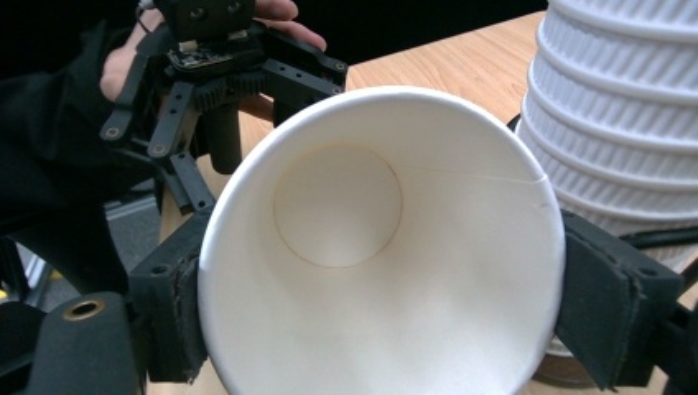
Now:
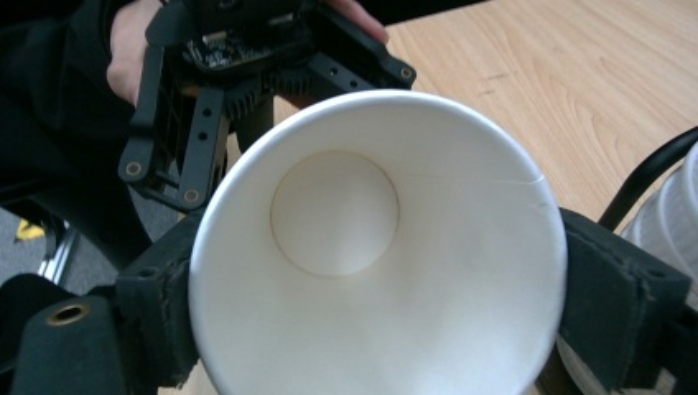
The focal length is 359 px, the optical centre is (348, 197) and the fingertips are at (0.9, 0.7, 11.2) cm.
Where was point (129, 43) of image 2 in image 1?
[118, 64]
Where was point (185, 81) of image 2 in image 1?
[162, 88]
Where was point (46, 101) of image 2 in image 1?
[42, 136]
